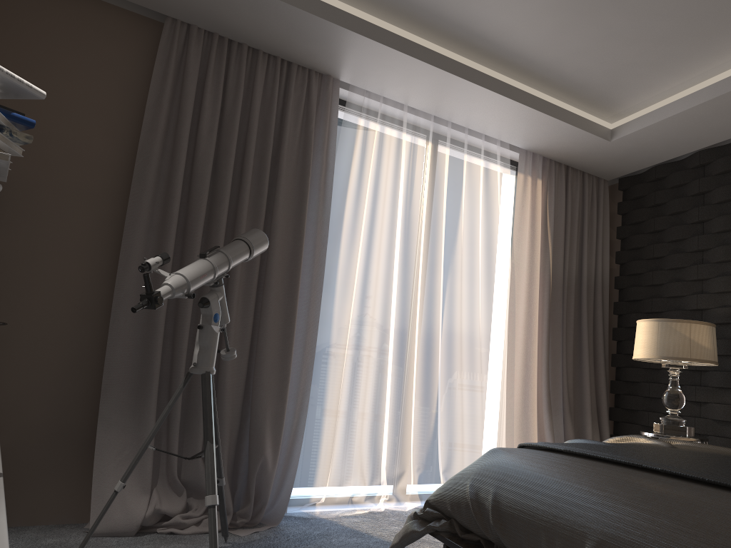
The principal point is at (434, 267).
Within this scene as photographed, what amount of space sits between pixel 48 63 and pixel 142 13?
0.54 m

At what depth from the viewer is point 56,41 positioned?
9.84 ft

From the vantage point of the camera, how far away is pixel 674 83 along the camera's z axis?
3804 mm

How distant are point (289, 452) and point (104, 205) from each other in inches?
60.7

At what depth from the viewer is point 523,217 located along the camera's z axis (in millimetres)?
4534

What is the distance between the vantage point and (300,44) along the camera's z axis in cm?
339

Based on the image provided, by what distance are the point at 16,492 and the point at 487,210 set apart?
309 cm

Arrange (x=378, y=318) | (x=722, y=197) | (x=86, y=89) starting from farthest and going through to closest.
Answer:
(x=722, y=197)
(x=378, y=318)
(x=86, y=89)

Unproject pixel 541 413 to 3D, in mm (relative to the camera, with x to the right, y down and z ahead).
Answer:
(748, 1021, 4399)

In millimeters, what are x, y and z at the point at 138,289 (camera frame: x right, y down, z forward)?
(-1425, 104, 3019)

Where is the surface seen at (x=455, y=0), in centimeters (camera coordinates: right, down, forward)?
(11, -135, 317)

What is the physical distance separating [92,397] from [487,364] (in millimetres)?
2395

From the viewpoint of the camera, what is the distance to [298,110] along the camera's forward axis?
11.8ft

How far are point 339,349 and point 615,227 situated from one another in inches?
104

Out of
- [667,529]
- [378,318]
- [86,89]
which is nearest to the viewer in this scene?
[667,529]

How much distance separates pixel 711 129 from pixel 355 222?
2.32m

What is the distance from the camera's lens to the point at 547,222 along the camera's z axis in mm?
4651

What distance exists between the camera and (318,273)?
11.6 ft

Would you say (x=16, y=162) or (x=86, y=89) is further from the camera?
(x=86, y=89)

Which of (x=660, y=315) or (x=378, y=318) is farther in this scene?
(x=660, y=315)

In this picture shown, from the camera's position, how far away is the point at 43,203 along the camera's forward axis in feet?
9.54

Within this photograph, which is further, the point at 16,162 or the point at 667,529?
the point at 16,162

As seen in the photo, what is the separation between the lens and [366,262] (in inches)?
150
